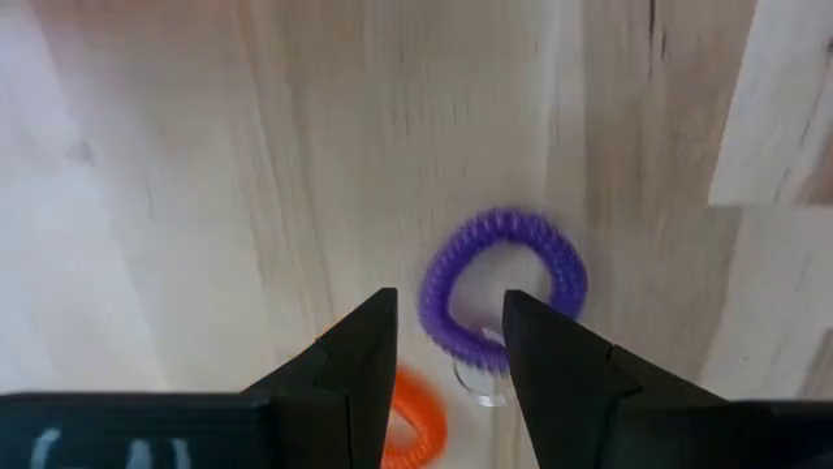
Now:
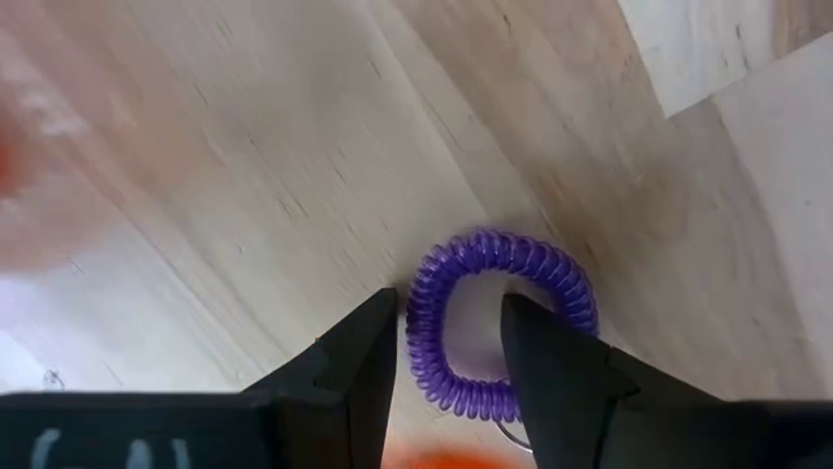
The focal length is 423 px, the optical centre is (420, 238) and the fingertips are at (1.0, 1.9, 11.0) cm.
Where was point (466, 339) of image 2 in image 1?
[474, 292]
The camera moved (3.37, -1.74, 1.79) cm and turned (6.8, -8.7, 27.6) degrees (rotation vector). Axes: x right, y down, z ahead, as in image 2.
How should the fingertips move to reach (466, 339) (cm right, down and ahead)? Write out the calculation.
Match in image 1: (474, 292)
Lens distortion: small
With the camera's turn undone = (474, 292) rotated by (-6.8, 8.7, -27.6) degrees = (573, 296)
Parallax in x = 573 - 466 = 107 px
Pixels from centre = 573 - 420 = 153 px
Depth = (focal length * move right - pixels from centre * move ahead) / parallax = (423 * 3.37 - 153 * 1.79) / 107 = (1425.51 - 273.87) / 107 = 1151.64 / 107 = 10.8 cm
Right of the camera = (x - centre x) * depth / focal length = (466 - 420) * 10.8 / 423 = 1.2 cm
Down from the camera = (y - centre y) * depth / focal length = (339 - 238) * 10.8 / 423 = 2.6 cm
Offset = (right, down, depth) - fingertips = (1.2, 2.6, 10.8) - (1.0, 1.9, 11.0) = (0.2, 0.7, -0.2) cm
Between the fingers? yes
